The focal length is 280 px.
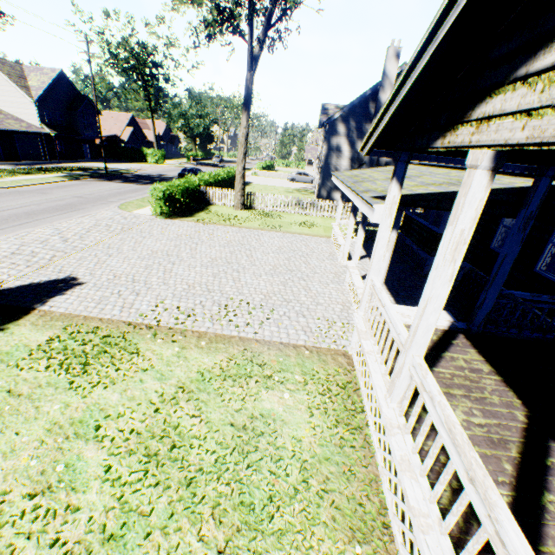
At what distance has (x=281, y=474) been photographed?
13.3 feet

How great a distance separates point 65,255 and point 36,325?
4.77 meters

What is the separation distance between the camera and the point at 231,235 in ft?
48.0

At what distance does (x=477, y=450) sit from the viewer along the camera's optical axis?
3.64 metres

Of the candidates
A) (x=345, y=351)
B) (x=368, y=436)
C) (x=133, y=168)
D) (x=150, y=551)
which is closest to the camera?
(x=150, y=551)

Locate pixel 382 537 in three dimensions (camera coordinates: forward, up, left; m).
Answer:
(3.52, -3.30, -1.34)

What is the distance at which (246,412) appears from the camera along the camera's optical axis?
196 inches

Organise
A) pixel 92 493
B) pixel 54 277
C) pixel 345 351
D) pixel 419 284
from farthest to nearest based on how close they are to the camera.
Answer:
pixel 419 284 → pixel 54 277 → pixel 345 351 → pixel 92 493

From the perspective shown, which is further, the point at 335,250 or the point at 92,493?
the point at 335,250

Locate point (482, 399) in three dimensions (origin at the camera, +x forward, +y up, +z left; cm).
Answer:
(446, -196, -330)

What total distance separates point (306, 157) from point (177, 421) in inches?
2046

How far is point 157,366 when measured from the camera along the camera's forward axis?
579cm

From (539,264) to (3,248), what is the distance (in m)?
17.4

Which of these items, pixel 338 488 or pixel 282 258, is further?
pixel 282 258

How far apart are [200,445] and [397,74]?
2800 centimetres

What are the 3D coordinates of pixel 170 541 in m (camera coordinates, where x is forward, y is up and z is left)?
(3.29, -3.13, 1.27)

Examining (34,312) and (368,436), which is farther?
(34,312)

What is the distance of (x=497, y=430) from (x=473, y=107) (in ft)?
13.9

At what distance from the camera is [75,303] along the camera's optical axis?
7590mm

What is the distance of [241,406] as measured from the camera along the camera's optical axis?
5.09 m

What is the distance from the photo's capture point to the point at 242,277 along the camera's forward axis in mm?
10109

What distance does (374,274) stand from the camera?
19.2 ft

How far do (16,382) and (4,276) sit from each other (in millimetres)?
5319
